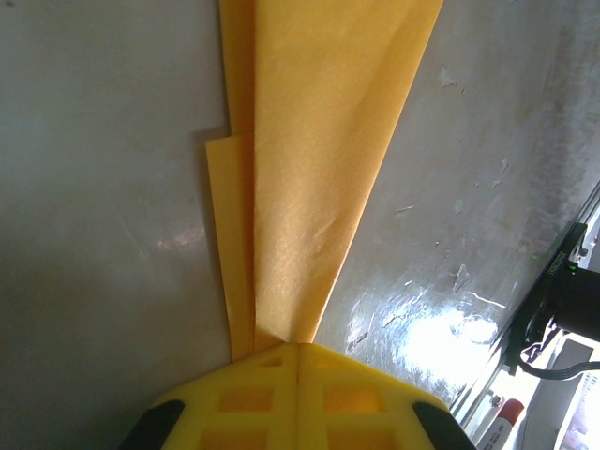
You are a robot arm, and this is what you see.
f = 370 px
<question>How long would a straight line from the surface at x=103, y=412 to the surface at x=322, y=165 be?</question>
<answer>approx 6.1 centimeters</answer>
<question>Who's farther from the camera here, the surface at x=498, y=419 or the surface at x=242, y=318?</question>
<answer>I think the surface at x=498, y=419.</answer>
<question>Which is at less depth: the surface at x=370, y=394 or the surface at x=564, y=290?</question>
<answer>The surface at x=370, y=394 is closest.</answer>
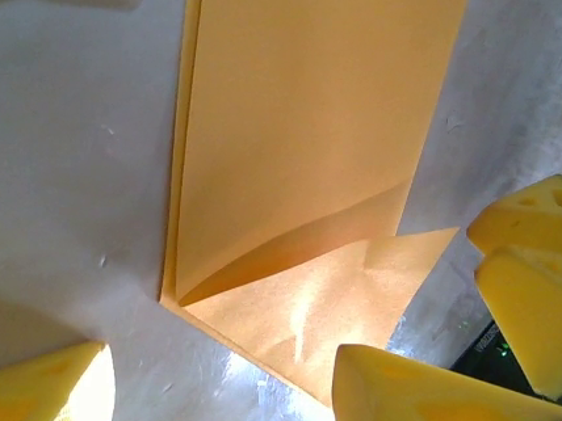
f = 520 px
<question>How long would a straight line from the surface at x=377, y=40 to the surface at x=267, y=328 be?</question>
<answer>approx 7.6 centimeters</answer>
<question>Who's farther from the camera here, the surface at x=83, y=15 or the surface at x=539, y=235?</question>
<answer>I think the surface at x=539, y=235.</answer>
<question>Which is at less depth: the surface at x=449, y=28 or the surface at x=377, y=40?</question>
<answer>The surface at x=377, y=40 is closest.</answer>
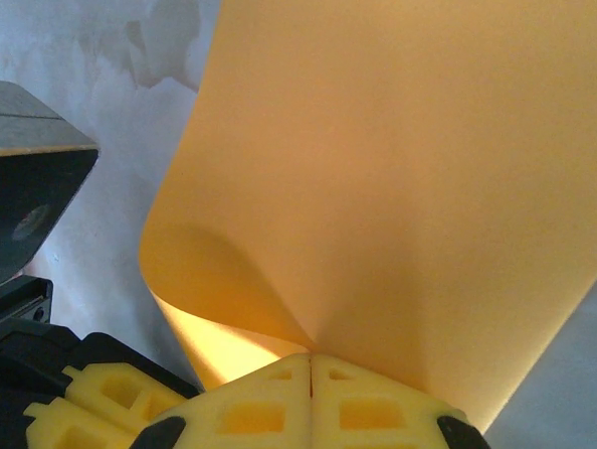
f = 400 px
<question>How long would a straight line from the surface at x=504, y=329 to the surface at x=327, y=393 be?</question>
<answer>approx 3.3 centimeters</answer>
